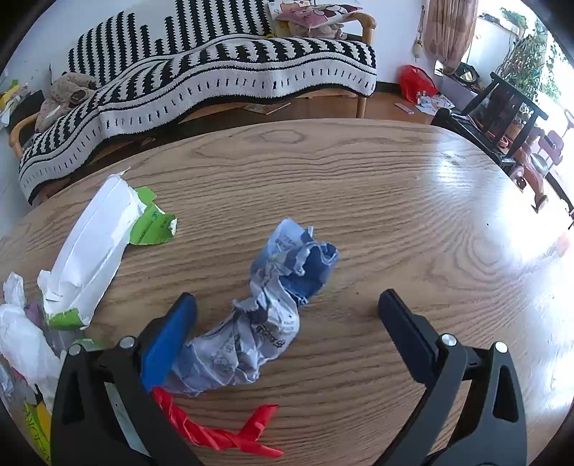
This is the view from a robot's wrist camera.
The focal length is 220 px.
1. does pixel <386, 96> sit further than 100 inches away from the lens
No.
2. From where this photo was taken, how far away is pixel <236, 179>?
Roughly 6.8 inches.
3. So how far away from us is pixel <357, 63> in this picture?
Roughly 24.6 inches.
